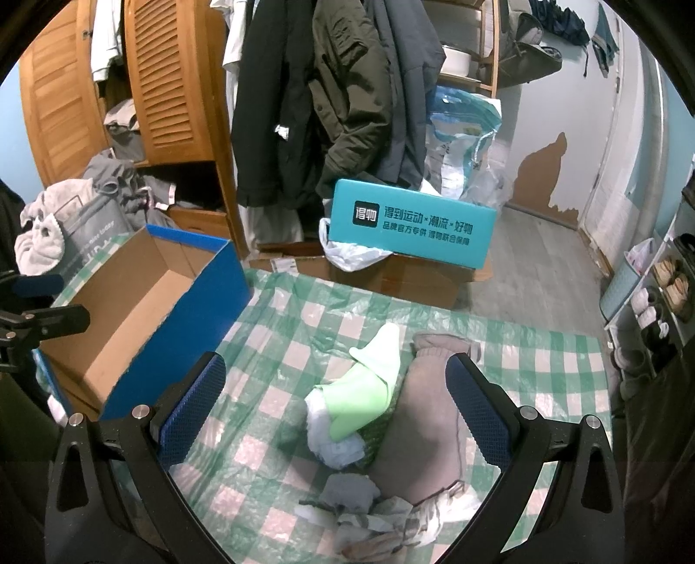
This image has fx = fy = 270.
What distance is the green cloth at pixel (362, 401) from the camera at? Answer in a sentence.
The distance between the lens and the green cloth at pixel (362, 401) is 24.3 cm.
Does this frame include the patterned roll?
No.
